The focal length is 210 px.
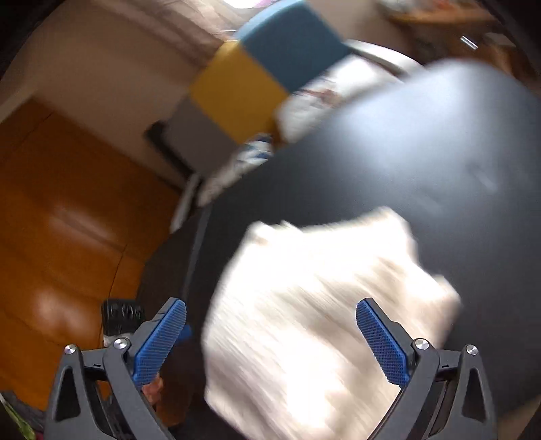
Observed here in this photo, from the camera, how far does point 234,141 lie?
102.9 centimetres

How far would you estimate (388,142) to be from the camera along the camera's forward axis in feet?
0.779

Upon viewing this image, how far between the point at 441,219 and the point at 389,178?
8.8 cm

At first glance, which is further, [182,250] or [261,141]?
[261,141]

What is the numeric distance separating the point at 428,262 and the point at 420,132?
0.182m

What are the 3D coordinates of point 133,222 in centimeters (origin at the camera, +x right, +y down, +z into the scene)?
(-99.8, -9.2, 128.0)

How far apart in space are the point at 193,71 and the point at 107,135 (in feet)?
3.104

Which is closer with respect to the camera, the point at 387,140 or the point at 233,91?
the point at 387,140

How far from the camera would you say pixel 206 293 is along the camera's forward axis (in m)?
0.407

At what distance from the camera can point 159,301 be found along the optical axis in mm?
624

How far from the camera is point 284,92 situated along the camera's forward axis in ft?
2.530

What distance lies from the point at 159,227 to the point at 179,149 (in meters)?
0.635

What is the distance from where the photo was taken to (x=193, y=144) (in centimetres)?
108.6

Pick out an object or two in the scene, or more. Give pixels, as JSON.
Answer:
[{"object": "garment", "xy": [321, 305]}]

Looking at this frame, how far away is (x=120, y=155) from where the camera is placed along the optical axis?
1.305m

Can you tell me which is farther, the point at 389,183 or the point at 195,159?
the point at 195,159

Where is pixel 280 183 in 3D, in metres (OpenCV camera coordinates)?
(0.021, -0.099, 0.390)

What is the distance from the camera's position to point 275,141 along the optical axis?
94.4cm
